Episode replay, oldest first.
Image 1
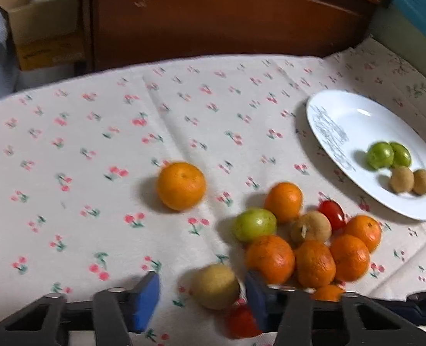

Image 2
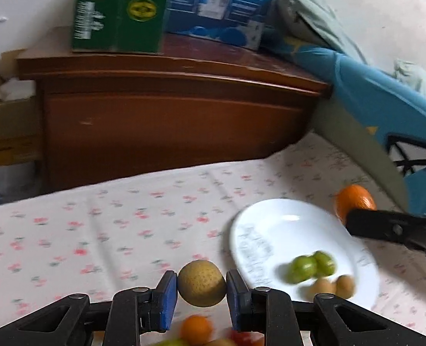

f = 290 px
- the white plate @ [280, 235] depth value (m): 0.37
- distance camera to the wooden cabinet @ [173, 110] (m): 0.41
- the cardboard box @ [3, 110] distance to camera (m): 0.41
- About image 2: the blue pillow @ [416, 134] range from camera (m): 0.33
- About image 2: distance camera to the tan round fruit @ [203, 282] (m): 0.13
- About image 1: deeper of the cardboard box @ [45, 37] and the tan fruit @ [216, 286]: cardboard box
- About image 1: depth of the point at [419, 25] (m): 0.33
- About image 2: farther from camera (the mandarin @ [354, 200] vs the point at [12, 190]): point at [12, 190]
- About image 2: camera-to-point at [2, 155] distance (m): 0.46
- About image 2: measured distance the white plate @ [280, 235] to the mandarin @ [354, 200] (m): 0.20
